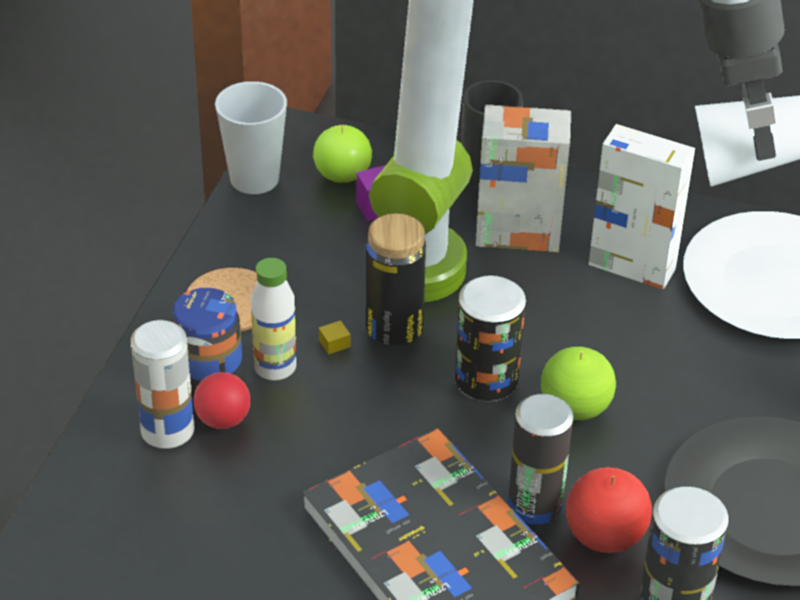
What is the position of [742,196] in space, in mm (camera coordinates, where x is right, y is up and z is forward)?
(464, 140, 2492)

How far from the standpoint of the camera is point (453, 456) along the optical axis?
5.934ft

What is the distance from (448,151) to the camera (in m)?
1.897

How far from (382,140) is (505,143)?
0.278 metres

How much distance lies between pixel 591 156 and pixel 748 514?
0.849 meters

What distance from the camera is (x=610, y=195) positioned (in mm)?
1976

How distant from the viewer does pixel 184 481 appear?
1.809 metres

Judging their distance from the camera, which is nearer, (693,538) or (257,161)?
(693,538)

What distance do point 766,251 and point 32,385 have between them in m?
1.461

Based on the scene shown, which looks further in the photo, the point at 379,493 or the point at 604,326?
the point at 604,326

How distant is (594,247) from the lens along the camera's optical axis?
2033 mm

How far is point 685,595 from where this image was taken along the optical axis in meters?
1.660

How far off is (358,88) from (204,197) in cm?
93.8

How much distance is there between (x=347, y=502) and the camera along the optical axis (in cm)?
176.3

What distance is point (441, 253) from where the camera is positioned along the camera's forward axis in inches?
78.61

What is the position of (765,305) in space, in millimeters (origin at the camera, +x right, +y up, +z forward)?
(399, -6, 2004)

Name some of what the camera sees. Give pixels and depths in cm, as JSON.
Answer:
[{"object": "ball", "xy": [222, 400], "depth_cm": 182.3}, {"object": "jar", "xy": [209, 333], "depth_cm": 183.4}]

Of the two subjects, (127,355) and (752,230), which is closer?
(127,355)
